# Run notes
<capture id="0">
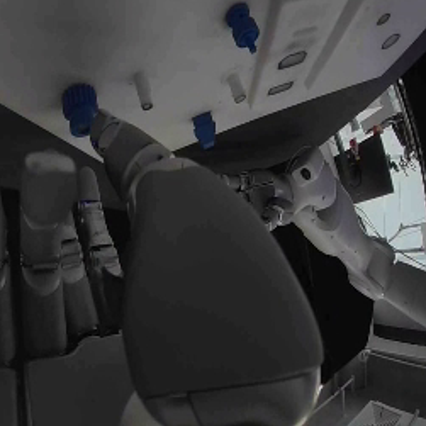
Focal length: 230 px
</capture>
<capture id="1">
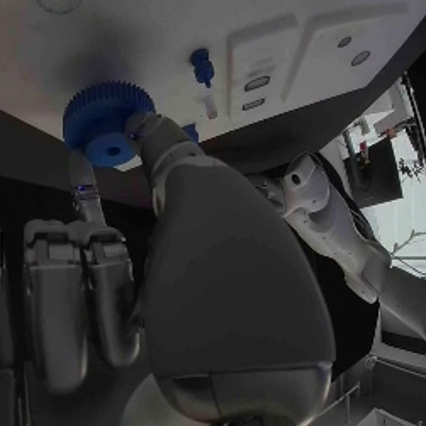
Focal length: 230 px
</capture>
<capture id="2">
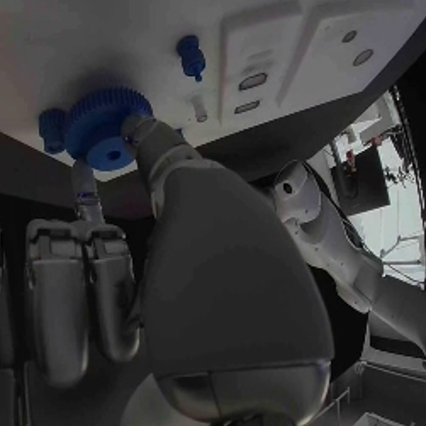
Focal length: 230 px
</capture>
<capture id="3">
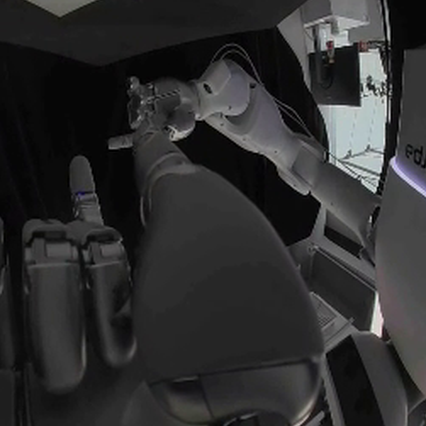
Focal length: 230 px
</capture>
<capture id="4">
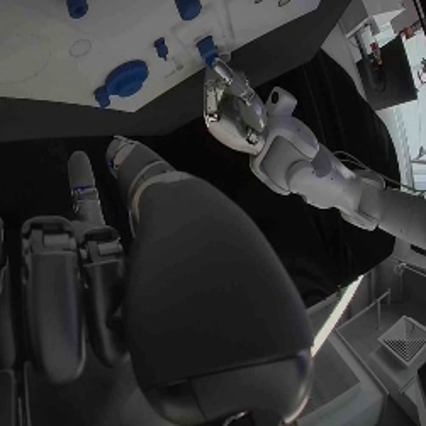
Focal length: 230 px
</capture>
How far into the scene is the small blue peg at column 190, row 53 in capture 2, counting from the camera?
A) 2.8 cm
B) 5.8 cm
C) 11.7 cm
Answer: C) 11.7 cm
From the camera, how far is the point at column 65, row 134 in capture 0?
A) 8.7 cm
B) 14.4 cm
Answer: B) 14.4 cm
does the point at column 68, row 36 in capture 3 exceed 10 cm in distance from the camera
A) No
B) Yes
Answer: B) Yes
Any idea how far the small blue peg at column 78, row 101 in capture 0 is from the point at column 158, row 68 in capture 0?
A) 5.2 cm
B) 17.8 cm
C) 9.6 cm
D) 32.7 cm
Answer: A) 5.2 cm
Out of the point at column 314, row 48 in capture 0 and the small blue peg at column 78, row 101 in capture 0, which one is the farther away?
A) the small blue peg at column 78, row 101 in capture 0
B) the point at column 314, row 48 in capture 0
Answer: B) the point at column 314, row 48 in capture 0
